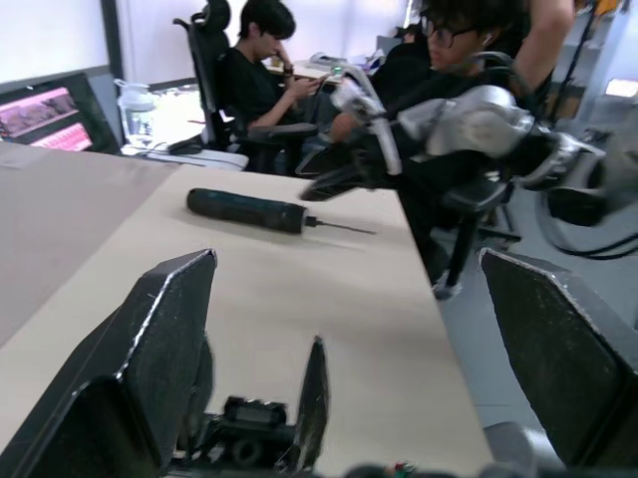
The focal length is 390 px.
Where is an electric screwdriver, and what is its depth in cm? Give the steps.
Pixel: (280, 216)
Endpoints: (277, 230), (282, 202)
Apparent size = sqrt((282 - 277)^2 + (230 - 202)^2) = 28 px
Physical size: about 3.8 cm
Distance from the camera = focal length * physical size / apparent size = 390 * 3.8 / 28 = 52.9 cm
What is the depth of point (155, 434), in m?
0.065
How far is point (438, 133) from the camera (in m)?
0.414
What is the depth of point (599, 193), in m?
0.368
